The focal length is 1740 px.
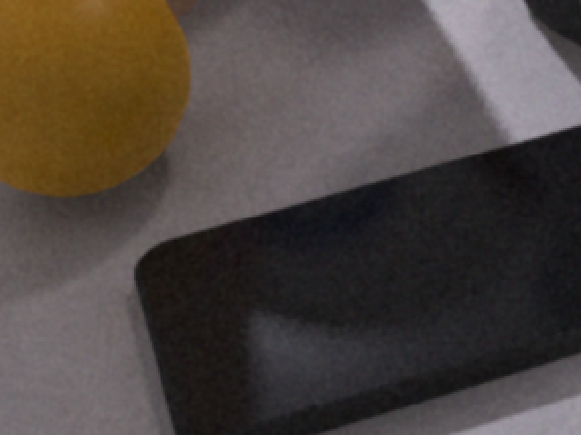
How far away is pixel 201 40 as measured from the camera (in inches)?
21.04

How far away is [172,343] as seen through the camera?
416 mm

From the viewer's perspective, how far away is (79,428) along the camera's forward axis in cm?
41.1

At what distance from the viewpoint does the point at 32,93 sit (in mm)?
442

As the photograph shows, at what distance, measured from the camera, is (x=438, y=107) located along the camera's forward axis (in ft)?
1.60

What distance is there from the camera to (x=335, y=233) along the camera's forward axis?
43.8cm

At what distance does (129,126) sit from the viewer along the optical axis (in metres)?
0.45
